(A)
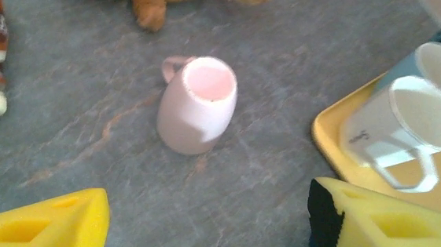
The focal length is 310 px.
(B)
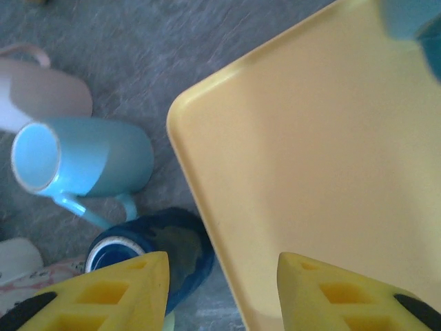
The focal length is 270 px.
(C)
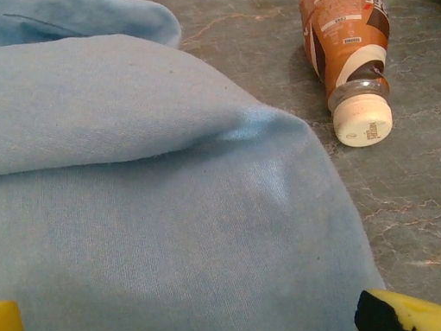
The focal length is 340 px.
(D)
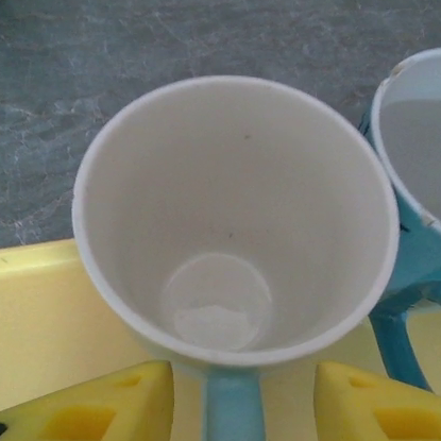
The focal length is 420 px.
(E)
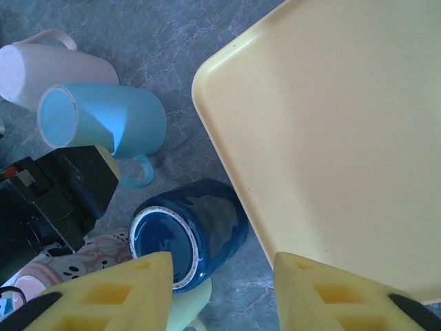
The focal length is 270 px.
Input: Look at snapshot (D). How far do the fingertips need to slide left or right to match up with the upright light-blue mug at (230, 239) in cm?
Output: 0.6 centimeters left
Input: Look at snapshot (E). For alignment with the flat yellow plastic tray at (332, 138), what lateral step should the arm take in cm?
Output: 9.4 centimeters right
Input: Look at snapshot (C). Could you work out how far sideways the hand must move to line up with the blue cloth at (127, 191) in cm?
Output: 1.8 centimeters left
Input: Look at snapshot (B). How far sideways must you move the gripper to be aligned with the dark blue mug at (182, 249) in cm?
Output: 3.5 centimeters left
